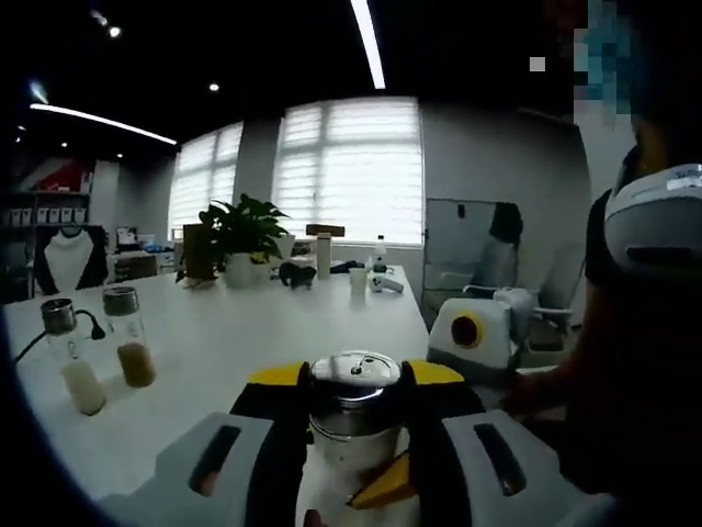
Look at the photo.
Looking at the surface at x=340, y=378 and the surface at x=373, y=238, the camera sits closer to the surface at x=340, y=378.
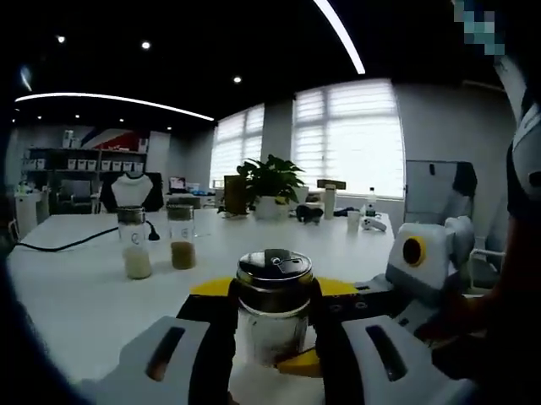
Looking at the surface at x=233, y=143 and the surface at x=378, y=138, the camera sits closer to the surface at x=378, y=138.
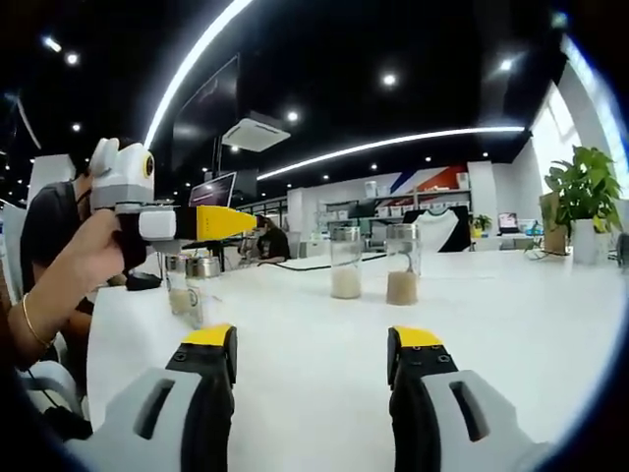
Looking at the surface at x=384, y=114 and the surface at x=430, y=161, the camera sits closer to the surface at x=384, y=114.
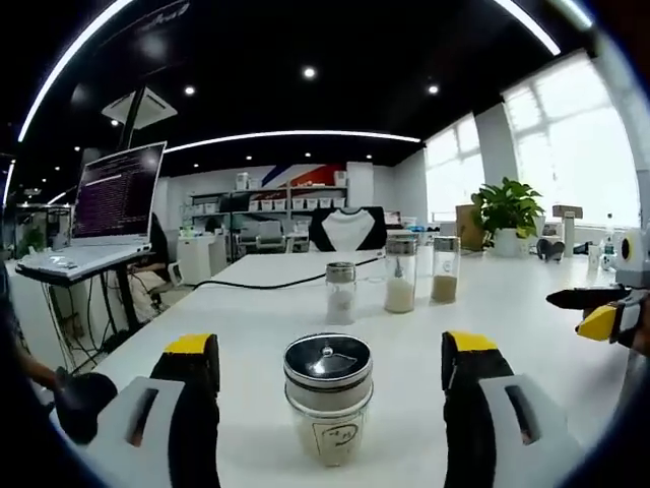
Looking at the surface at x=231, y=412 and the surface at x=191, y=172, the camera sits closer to the surface at x=231, y=412.
